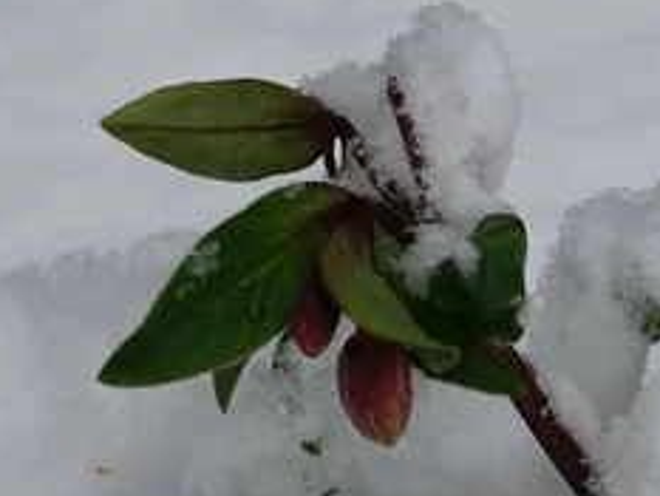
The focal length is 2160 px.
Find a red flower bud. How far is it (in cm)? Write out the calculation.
Location: (375, 386)
Edge pixels: (361, 333), (389, 446)
Span in the image = sqrt((389 - 361)^2 + (446 - 333)^2) = 116 px
Actual span ≈ 2.7 cm
Distance = focal length * actual span / span in the image = 2160 * 2.7 / 116 = 50.3 cm
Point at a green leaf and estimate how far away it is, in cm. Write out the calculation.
Location: (230, 290)
Edge pixels: (114, 386), (341, 188)
Span in the image = sqrt((341 - 114)^2 + (386 - 188)^2) = 301 px
Actual span ≈ 6.5 cm
Distance = focal length * actual span / span in the image = 2160 * 6.5 / 301 = 46.6 cm
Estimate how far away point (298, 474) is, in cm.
59.7
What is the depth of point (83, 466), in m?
0.61
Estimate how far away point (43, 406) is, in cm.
61.3
